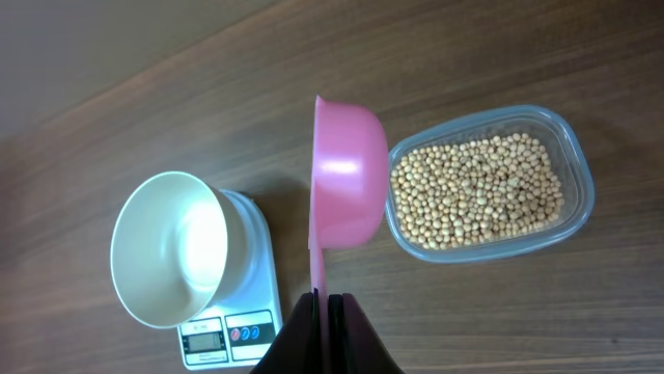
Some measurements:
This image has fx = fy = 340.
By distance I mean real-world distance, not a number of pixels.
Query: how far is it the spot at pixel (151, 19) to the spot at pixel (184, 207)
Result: approx 11.2 in
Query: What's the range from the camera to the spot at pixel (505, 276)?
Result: I'd estimate 12.8 in.
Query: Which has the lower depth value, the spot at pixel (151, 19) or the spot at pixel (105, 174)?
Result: The spot at pixel (151, 19), I think.
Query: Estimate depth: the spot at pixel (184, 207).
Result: It's 16.9 in away.
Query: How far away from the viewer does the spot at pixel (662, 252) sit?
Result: The depth is 11.2 in.
